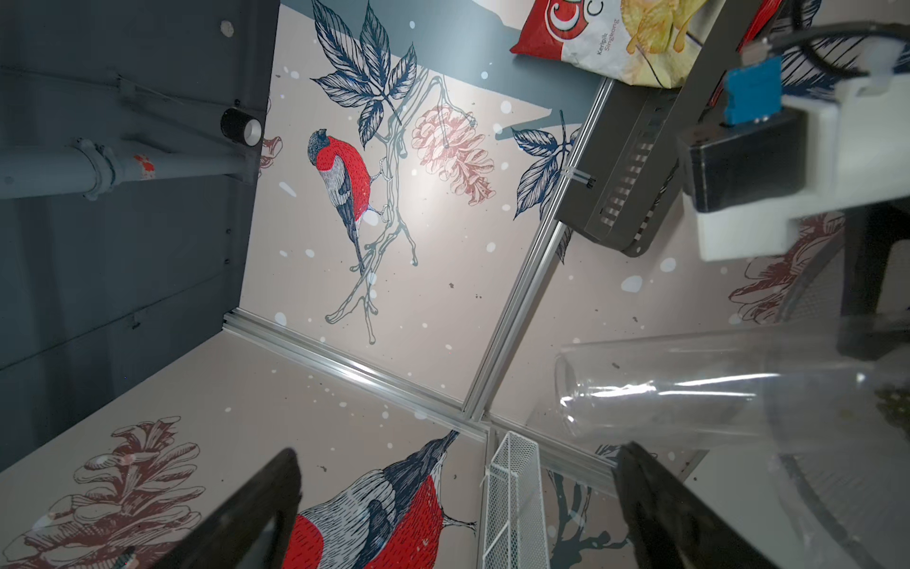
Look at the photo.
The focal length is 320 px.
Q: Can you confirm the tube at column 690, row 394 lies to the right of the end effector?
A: yes
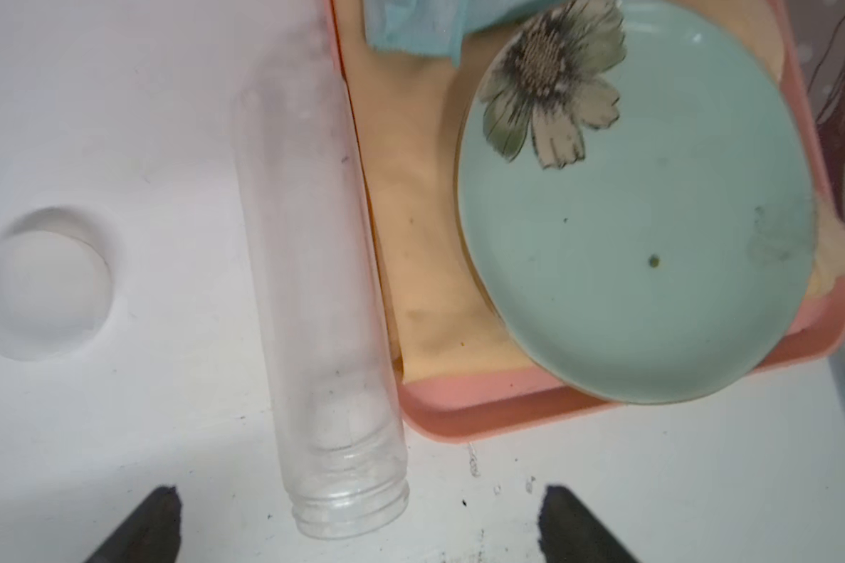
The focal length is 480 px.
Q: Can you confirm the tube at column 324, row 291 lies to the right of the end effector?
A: no
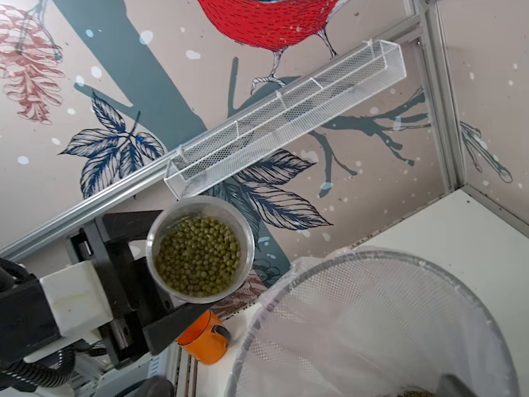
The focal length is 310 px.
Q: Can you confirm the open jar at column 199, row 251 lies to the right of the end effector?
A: no
